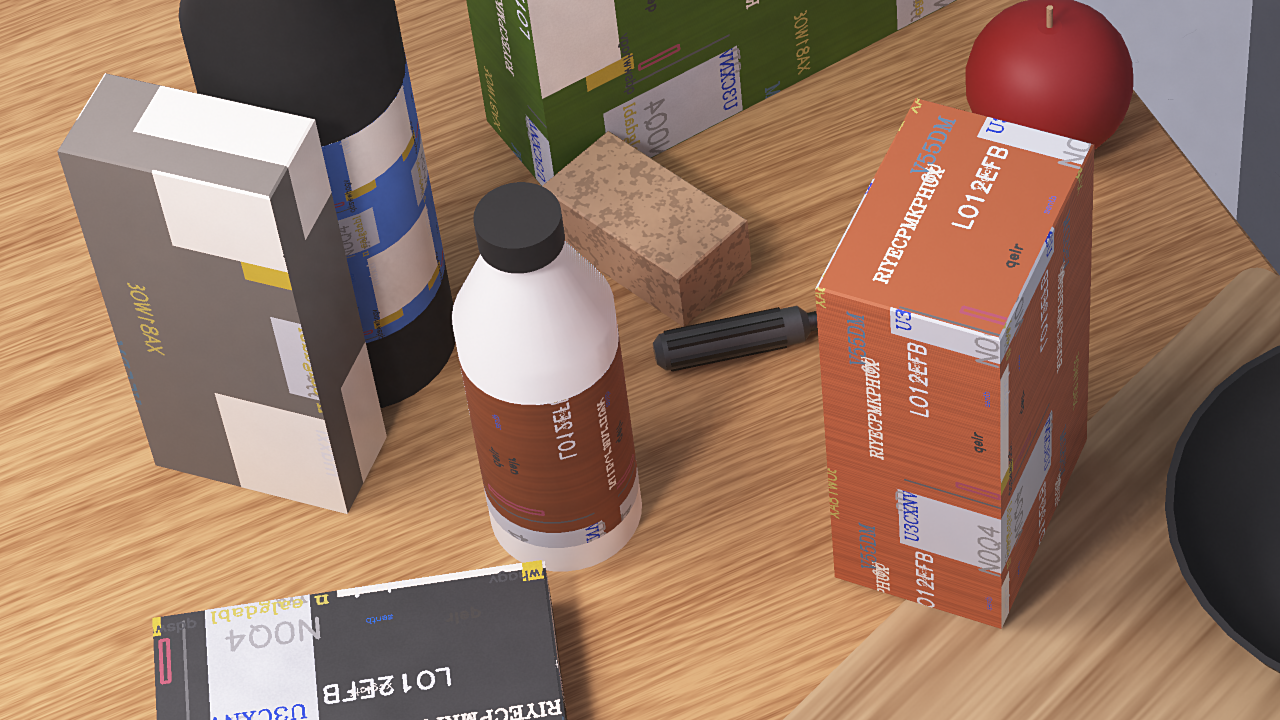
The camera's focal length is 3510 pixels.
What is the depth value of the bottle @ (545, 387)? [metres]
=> 1.22 metres
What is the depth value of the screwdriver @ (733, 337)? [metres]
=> 1.35 metres
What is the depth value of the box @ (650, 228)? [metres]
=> 1.36 metres
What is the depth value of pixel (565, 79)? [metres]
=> 1.37 metres
